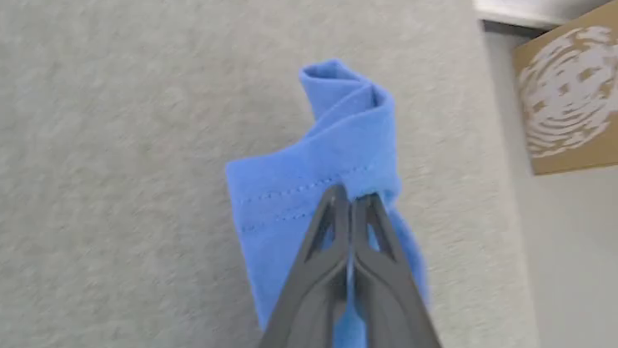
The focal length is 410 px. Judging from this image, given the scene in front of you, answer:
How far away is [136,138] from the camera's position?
0.15 m

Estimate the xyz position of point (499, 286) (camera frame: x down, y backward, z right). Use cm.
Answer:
(6.1, -21.7, 10.2)

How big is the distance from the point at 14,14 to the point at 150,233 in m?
0.09

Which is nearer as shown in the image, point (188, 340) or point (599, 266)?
point (188, 340)

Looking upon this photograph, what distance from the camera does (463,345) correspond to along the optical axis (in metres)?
0.20

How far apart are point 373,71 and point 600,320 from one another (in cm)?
78.5

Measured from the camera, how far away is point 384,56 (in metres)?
0.20

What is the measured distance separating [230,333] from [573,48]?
0.69m

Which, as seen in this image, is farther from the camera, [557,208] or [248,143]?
[557,208]

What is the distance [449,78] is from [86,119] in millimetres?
178

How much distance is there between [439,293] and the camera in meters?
0.19

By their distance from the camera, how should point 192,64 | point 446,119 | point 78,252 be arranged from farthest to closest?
1. point 446,119
2. point 192,64
3. point 78,252

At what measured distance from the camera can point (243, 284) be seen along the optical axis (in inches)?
6.15

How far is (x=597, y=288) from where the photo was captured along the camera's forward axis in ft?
2.37

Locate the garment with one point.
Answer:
(319, 171)

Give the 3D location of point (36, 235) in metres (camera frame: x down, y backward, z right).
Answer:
(0.019, -0.133, -0.083)

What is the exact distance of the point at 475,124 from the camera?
0.23 meters

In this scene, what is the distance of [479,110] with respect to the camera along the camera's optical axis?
0.23 metres
